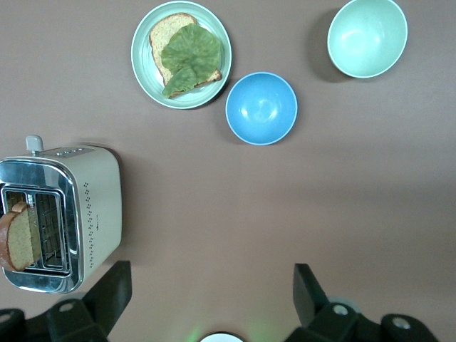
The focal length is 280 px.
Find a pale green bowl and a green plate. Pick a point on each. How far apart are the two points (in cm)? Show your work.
Pale green bowl: pixel (368, 30), depth ≈ 51.2 cm
Green plate: pixel (147, 75), depth ≈ 56.3 cm
Difference in the image plane ≈ 43.2 cm
Depth difference = 56.3 − 51.2 = 5.1 cm
Straight-line distance = √(difference in the image plane² + depth difference²) = √(43.2² + 5.1²) = 43.5 cm
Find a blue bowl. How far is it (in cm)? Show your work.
Position in the image: (261, 103)
Opposite edges: (261, 72), (261, 144)
Apparent span = 144 − 72 = 72 px
Real span ≈ 13.5 cm
Distance = focal length × real span ÷ apparent span = 280 × 13.5 ÷ 72 = 52.5 cm
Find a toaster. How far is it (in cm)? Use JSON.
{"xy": [68, 185], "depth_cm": 44.9}
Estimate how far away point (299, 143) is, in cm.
58.2
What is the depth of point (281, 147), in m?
0.59
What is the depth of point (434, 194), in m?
0.58
